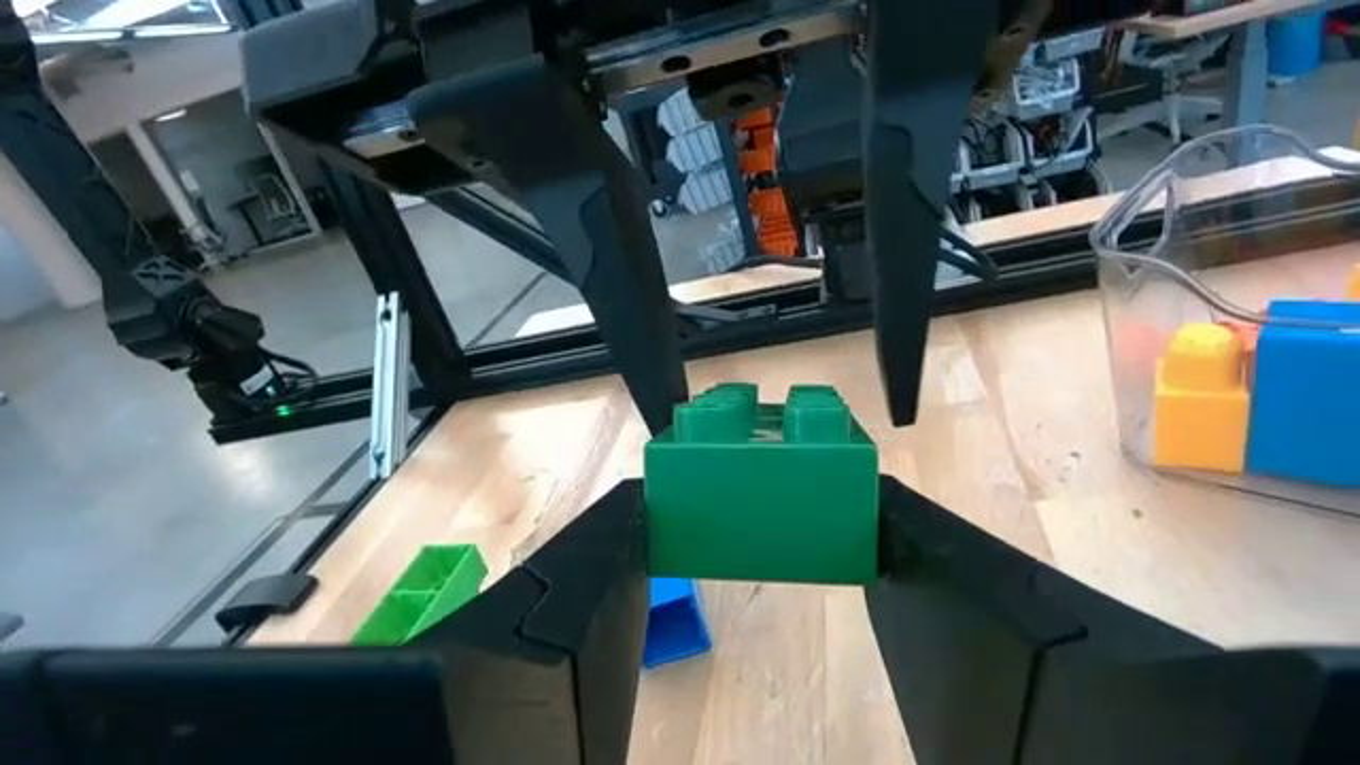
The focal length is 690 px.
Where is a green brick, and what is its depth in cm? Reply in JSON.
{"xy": [757, 468], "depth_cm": 9.4}
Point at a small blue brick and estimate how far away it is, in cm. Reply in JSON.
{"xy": [676, 630], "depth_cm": 28.5}
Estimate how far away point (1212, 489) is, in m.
0.28
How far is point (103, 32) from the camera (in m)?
4.06
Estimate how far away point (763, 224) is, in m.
2.47
